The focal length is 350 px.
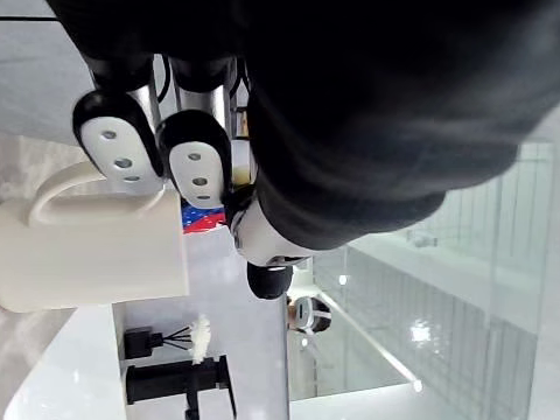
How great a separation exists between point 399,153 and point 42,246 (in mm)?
211

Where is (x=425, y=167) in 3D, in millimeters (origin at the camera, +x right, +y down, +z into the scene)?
(26, -8, 67)

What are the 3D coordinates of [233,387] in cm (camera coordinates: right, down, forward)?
(-10.0, 38.9, 77.1)

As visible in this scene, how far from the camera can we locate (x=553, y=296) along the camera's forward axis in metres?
1.110

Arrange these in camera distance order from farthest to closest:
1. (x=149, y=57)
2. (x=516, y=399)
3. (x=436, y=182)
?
(x=516, y=399) > (x=149, y=57) > (x=436, y=182)

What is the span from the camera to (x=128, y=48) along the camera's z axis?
0.079 meters

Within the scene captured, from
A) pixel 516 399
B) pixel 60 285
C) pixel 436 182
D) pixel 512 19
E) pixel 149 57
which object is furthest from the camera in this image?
pixel 516 399

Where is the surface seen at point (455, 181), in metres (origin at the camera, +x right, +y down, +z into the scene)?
(0.034, -0.005, 0.071)

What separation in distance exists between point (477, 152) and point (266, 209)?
0.058 meters

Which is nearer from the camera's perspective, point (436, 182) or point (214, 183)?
point (436, 182)

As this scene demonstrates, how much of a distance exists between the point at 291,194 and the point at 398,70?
39 mm

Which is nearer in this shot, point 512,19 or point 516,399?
point 512,19

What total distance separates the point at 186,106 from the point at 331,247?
67mm

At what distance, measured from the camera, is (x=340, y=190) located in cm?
7.5

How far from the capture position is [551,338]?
3.721 feet

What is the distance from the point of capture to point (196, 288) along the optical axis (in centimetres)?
73.2

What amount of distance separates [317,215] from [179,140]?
46 mm

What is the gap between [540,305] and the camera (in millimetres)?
1115

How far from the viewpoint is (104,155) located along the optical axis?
107 mm

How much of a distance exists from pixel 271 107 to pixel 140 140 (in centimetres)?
5.4

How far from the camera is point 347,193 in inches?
2.97

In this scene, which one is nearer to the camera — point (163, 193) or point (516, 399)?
point (163, 193)

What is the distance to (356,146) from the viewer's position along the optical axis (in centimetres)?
6.3
